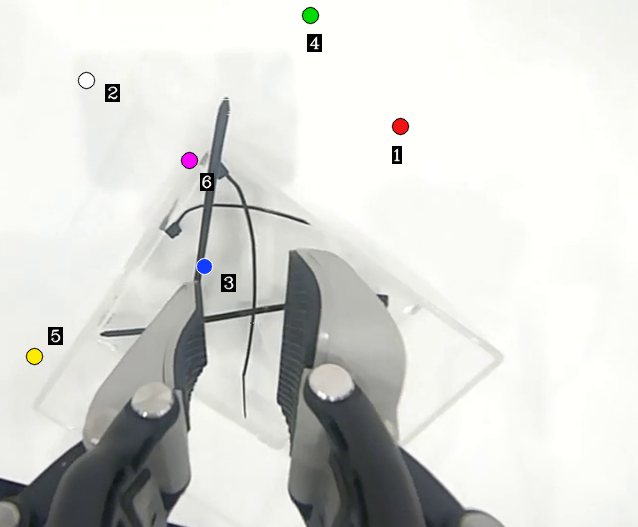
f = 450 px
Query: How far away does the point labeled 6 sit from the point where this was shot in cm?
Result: It's 13.8 cm away.
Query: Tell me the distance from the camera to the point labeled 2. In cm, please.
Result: Estimated at 12.7 cm.
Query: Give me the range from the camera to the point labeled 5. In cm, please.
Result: 15.3 cm or so.
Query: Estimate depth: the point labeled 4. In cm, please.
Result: Approximately 13.0 cm.
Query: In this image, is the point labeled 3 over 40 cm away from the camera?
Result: nope
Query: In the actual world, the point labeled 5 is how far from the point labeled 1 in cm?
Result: Somewhere around 15.5 cm.
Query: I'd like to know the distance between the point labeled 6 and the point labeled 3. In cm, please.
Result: I'd say 3.6 cm.
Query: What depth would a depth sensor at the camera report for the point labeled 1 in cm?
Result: 14.3 cm from the camera.
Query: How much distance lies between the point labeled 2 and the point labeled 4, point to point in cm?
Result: It's about 6.9 cm.
